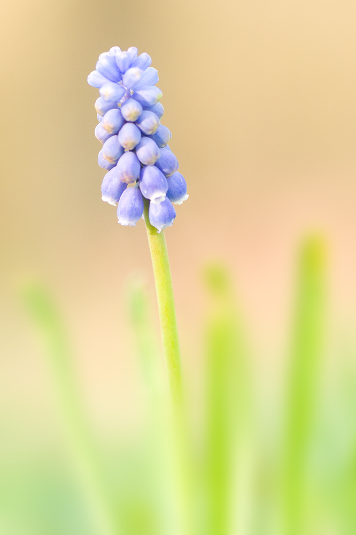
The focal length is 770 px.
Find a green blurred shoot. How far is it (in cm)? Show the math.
Pixel: (302, 383)
Opposite edges: (291, 533), (315, 237)
Size in the image = sqrt((315 - 291)^2 + (533 - 237)^2) = 297 px
Physical size: about 5.4 cm
Distance from the camera = focal length * physical size / size in the image = 770 * 5.4 / 297 = 14.0 cm
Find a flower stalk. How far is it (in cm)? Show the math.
Pixel: (165, 307)
Opposite edges: (146, 201), (178, 405)
Size in the image = sqrt((178 - 146)^2 + (405 - 201)^2) = 206 px
Physical size: about 3.1 cm
Distance from the camera = focal length * physical size / size in the image = 770 * 3.1 / 206 = 11.6 cm
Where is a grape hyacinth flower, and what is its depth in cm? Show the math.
Pixel: (141, 175)
Opposite edges: (117, 46), (178, 424)
Size in the image = sqrt((178 - 117)^2 + (424 - 46)^2) = 383 px
Physical size: about 6.0 cm
Distance from the camera = focal length * physical size / size in the image = 770 * 6.0 / 383 = 12.1 cm
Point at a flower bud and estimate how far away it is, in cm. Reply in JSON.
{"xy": [153, 183], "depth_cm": 11.9}
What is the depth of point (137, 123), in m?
0.123
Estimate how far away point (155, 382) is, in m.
0.145
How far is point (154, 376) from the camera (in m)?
0.145
